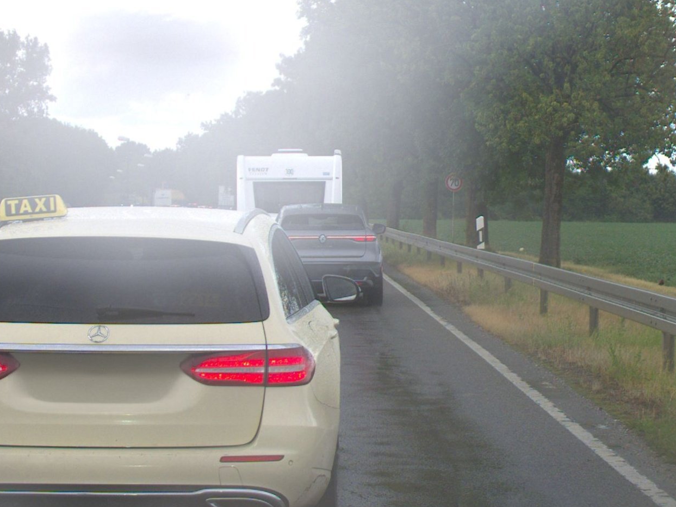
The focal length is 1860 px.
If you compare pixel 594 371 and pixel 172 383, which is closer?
pixel 172 383

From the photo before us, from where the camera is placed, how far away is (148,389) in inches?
278

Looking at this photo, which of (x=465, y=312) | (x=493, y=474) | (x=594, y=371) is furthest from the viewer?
(x=465, y=312)

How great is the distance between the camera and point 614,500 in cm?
945

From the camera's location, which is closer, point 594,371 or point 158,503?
point 158,503

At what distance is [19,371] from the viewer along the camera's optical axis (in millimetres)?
7061

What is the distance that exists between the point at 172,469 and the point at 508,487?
3.50 meters

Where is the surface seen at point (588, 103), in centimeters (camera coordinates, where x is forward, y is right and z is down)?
(4298, 579, -344)

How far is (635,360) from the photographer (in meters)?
16.3

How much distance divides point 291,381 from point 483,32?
39.0m

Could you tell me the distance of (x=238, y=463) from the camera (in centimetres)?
697

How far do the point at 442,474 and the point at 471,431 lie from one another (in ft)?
7.94

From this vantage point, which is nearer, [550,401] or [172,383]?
[172,383]

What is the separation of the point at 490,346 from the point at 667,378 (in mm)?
4635

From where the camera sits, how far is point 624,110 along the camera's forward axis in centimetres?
4979

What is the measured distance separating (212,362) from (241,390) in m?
0.16

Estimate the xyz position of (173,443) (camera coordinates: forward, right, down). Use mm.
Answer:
(6998, -616, 707)

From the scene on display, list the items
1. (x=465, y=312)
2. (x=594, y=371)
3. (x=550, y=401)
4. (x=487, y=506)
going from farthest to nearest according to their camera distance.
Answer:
(x=465, y=312) > (x=594, y=371) > (x=550, y=401) > (x=487, y=506)

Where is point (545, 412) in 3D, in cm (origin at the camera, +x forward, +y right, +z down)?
(1335, 149, 113)

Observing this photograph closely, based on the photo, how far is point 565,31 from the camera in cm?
4222

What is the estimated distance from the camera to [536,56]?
142ft

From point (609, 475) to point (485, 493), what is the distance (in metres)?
0.93

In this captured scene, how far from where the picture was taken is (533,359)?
700 inches
